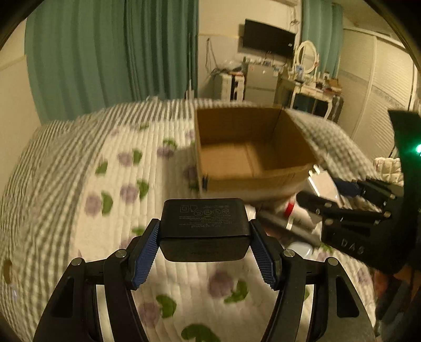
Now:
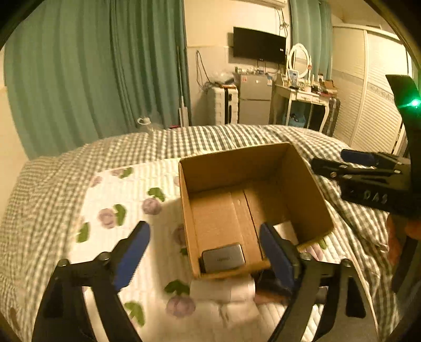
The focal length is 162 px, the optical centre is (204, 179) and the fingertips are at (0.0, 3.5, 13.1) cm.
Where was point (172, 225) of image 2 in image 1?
[182, 166]
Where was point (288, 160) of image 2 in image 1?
[280, 123]
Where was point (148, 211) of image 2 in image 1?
[162, 155]
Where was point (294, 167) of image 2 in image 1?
[285, 127]
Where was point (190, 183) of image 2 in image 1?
[202, 131]
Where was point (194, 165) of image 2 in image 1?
[206, 116]
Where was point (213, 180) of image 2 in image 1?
[220, 132]
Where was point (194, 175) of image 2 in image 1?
[205, 125]
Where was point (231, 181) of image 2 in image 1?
[235, 135]
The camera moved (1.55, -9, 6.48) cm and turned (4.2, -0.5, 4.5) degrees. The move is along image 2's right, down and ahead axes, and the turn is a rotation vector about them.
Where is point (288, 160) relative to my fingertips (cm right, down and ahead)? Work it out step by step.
Same point in image 1: (280, 123)
Lens distortion: too large to triangulate
Depth ≈ 29.5 cm
Right of the camera ≈ 17.1 cm
Down from the camera ≈ -3.9 cm
Offset = (right, down, depth) - fingertips = (17.1, -3.9, 29.5) - (0.0, 3.5, 13.1) = (17.1, -7.4, 16.4) cm
Between the fingers? no
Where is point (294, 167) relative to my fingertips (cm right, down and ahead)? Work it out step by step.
Same point in image 1: (285, 127)
Lens distortion: too large to triangulate
Depth ≈ 28.0 cm
Right of the camera ≈ 17.5 cm
Down from the camera ≈ -2.4 cm
Offset = (right, down, depth) - fingertips = (17.5, -2.4, 28.0) - (0.0, 3.5, 13.1) = (17.5, -5.9, 14.9) cm
Between the fingers? no
